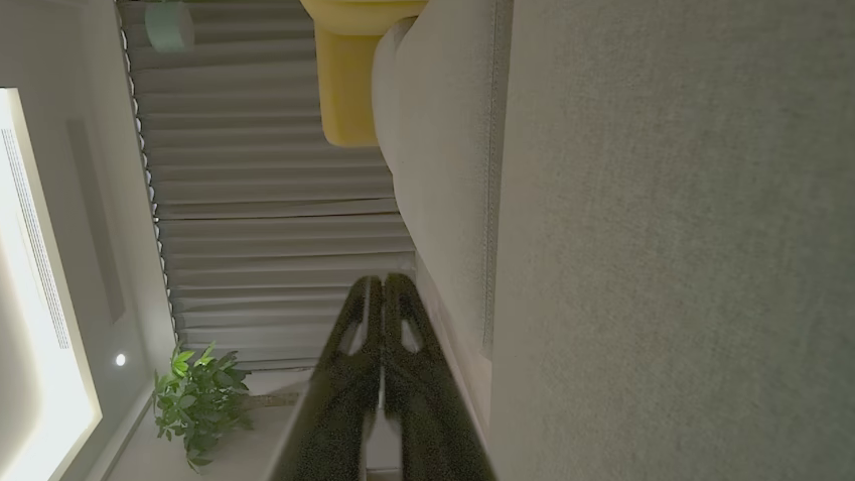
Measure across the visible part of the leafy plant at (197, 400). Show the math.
Actual size ~ 72.1 cm
Endpoints: (157, 435), (237, 368)
Size in the image = sqrt((237 - 157)**2 + (435 - 368)**2) = 104 px
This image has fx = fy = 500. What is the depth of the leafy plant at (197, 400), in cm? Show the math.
Distance from the camera = focal length * actual size / size in the image = 500 * 72.1 / 104 = 346.6 cm
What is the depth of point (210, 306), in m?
4.111
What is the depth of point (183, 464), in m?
3.338
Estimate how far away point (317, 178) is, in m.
3.793
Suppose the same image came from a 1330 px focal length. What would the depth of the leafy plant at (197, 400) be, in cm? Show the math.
Distance from the camera = focal length * actual size / size in the image = 1330 * 72.1 / 104 = 922.0 cm
